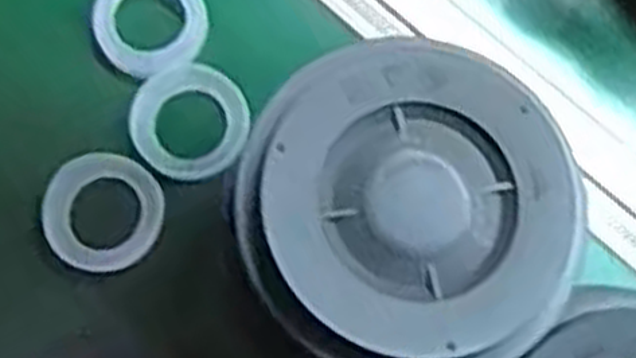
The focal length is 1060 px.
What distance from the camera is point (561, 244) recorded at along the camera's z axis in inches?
14.51

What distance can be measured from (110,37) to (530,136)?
0.811ft

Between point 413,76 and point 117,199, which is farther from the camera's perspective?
point 117,199

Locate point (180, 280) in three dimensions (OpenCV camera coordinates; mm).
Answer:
(-67, 49, 512)

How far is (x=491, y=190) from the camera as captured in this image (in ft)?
1.230

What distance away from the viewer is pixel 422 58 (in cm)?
37.7

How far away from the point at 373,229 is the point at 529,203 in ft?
0.183

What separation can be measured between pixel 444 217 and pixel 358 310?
4.5 cm

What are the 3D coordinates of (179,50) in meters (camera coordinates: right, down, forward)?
(-0.071, -0.066, 0.539)

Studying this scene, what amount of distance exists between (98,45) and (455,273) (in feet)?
0.830

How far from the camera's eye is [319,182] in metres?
0.368

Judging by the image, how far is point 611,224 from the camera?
0.531 metres

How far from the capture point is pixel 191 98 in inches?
21.16

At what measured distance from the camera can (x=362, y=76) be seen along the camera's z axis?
374 mm

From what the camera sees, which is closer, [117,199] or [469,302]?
[469,302]

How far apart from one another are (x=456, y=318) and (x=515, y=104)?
0.079 meters

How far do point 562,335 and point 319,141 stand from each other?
0.127m

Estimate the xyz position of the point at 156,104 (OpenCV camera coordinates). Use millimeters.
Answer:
(-82, -38, 535)

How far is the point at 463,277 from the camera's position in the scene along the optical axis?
0.366 metres

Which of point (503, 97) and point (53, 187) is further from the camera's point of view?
point (53, 187)

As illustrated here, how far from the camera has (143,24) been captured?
540mm
